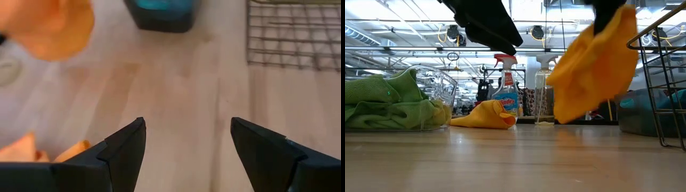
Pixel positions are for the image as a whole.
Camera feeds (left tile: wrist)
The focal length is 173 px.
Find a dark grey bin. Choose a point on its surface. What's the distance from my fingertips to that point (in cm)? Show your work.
Where the fingertips would meet: pixel (188, 127), depth ≈ 11.0 cm
Dark grey bin: pixel (160, 21), depth ≈ 32.0 cm
Ahead = object depth - fingertip depth = 32.0 - 11.0 = 21.0 cm
Right of the fingertips ≈ -3.2 cm
Down from the fingertips ≈ -16.0 cm
Straight-line distance = √(ahead² + right² + down²) = √(21.0² + (-3.2)² + (-16.0)²) = 26.6 cm
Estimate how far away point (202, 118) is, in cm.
24.7
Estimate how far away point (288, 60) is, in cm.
27.3
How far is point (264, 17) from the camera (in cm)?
32.2
